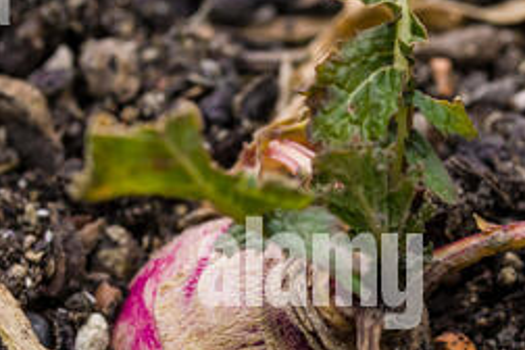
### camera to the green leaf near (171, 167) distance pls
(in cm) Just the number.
32.7

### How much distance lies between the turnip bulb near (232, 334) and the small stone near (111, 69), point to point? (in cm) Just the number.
12.0

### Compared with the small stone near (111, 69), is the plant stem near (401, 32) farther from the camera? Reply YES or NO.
NO

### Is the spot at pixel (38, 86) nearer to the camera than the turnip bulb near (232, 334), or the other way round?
turnip bulb near (232, 334)

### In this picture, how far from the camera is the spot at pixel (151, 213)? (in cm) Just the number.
44.0

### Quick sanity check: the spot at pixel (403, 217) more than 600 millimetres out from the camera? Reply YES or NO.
NO

